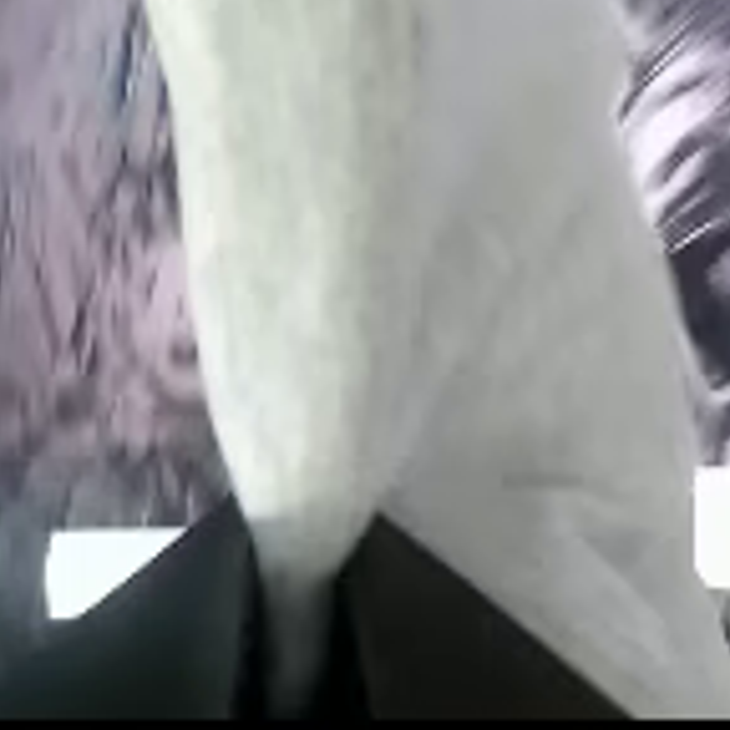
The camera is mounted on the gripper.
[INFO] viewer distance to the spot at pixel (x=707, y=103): 38.1 centimeters
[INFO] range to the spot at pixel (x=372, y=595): 12.8 centimeters
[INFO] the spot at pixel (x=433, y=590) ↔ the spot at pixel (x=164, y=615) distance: 3.0 centimeters
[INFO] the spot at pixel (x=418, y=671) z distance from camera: 11.0 centimeters
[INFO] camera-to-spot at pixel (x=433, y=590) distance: 12.8 centimeters
